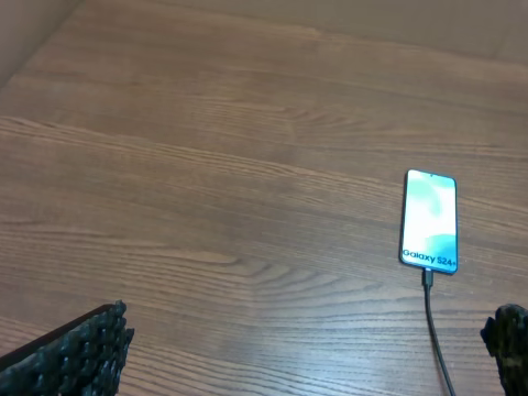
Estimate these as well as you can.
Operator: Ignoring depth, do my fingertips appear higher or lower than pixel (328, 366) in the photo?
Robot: higher
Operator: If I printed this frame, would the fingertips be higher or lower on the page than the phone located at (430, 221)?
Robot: lower
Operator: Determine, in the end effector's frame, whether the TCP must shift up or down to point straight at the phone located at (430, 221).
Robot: down
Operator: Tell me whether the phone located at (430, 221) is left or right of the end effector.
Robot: right
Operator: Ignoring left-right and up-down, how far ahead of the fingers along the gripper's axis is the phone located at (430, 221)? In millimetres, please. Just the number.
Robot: 363
